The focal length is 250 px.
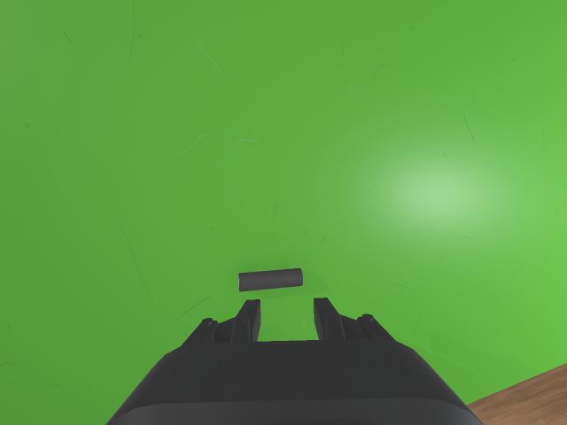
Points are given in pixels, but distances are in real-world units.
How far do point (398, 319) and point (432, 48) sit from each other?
240 millimetres

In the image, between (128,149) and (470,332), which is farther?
(470,332)

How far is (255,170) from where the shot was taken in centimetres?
19.2

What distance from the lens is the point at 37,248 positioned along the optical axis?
170mm

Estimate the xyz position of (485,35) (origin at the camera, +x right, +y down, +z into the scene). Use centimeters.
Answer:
(17.3, -15.1, 21.5)

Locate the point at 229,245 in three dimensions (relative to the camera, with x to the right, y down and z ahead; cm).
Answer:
(-4.2, 2.6, 19.6)

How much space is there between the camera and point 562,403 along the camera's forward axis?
0.532 m

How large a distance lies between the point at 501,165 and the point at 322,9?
8.42 inches

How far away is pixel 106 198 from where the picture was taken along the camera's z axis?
0.174 metres

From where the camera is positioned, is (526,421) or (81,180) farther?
(526,421)

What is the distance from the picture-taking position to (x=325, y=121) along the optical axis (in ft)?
0.648

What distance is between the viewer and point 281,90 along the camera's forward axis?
7.37 inches

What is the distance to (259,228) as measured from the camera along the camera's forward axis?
19.9 cm

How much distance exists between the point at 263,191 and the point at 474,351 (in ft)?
0.926

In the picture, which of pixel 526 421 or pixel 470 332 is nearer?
pixel 470 332

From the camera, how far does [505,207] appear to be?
0.811 feet

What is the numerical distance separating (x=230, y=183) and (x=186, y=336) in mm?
126
